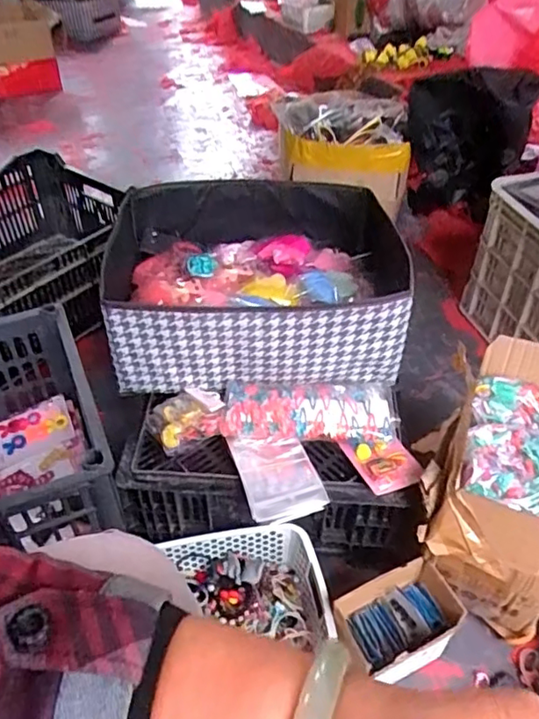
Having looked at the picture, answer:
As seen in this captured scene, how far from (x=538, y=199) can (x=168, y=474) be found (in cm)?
85.2

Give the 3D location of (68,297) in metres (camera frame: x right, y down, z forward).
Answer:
(-0.421, -0.130, 1.203)

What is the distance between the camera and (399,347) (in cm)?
78.9

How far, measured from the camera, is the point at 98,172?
2.189 metres

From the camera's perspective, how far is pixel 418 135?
51.30 inches

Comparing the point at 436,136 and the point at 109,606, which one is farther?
the point at 436,136

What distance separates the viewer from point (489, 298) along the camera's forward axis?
1.192 metres

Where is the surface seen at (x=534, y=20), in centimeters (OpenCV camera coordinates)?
(63.2, -80.8, 136.6)

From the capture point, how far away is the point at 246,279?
899 mm

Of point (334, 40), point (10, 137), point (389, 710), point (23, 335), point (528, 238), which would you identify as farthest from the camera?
point (10, 137)

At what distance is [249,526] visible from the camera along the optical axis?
0.796m

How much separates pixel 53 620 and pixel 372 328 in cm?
57.3

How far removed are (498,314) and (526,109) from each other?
507 millimetres

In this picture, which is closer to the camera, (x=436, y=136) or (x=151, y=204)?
(x=151, y=204)

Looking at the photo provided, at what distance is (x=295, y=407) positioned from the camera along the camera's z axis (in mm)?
769

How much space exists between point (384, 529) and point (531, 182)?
2.480 feet

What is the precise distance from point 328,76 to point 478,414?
1.806 meters

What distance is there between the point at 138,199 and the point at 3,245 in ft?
2.535

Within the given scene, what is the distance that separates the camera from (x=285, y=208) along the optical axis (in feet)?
3.247

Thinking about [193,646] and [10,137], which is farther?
[10,137]

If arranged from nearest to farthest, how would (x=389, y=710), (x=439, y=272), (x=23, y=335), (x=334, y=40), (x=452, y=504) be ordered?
(x=389, y=710) → (x=452, y=504) → (x=23, y=335) → (x=439, y=272) → (x=334, y=40)

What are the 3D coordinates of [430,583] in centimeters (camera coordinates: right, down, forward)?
(21.1, 29.2, 74.9)

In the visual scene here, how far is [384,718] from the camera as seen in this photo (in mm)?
213
